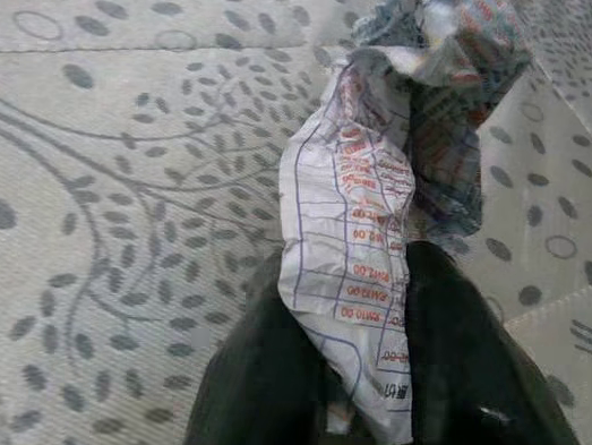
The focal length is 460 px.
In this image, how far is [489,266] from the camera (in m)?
0.115

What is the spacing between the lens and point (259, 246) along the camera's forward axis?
9.5 cm

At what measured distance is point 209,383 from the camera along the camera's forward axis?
7.4 centimetres

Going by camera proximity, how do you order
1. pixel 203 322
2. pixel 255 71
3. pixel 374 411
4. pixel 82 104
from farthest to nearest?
pixel 255 71 > pixel 82 104 > pixel 203 322 > pixel 374 411

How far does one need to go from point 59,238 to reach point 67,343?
0.82 inches

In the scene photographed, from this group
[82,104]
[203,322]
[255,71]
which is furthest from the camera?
[255,71]

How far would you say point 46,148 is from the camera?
98mm

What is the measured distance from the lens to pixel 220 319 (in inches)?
3.33

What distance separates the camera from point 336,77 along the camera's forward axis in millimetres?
93

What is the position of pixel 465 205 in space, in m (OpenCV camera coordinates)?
(0.042, -0.004, 0.112)

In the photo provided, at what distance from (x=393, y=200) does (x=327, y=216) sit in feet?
0.037

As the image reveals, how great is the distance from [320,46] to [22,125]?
0.270 feet

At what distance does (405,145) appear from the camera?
0.092 meters

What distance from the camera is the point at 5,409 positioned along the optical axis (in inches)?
2.94

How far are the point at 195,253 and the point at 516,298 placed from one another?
0.079m

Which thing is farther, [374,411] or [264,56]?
[264,56]

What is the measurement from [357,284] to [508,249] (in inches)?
2.76

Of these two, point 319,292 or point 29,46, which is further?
point 29,46

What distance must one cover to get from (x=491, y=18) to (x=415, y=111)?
0.022m

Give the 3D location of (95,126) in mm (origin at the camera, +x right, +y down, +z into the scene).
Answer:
(-44, -21, 104)

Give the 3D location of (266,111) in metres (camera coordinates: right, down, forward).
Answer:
(-0.008, -0.028, 0.120)

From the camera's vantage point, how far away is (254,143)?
0.114 metres

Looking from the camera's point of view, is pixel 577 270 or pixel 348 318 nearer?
pixel 348 318
